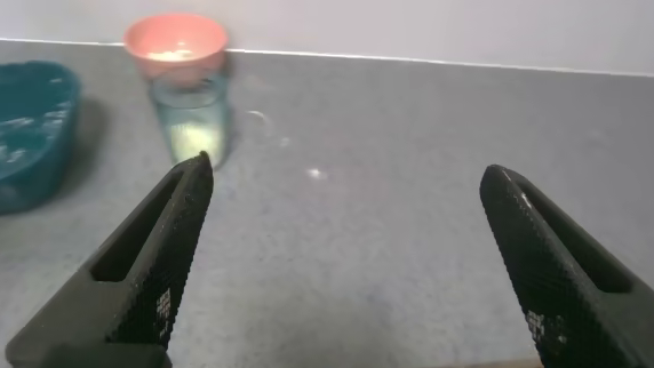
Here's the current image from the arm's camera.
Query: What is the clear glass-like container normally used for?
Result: It is normally used for holding drinks.
Query: delta depth the pink bowl @ (176, 42) vs the spot at (353, 303)? Reply in plain English.
Result: 21.3 centimetres farther.
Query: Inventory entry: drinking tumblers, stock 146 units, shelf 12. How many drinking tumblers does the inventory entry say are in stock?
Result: 146 units
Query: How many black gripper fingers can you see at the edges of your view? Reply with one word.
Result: Two
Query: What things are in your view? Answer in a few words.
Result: A teal container, a pink bowl or cup, a clear glass, a grey surface and gripper fingers.
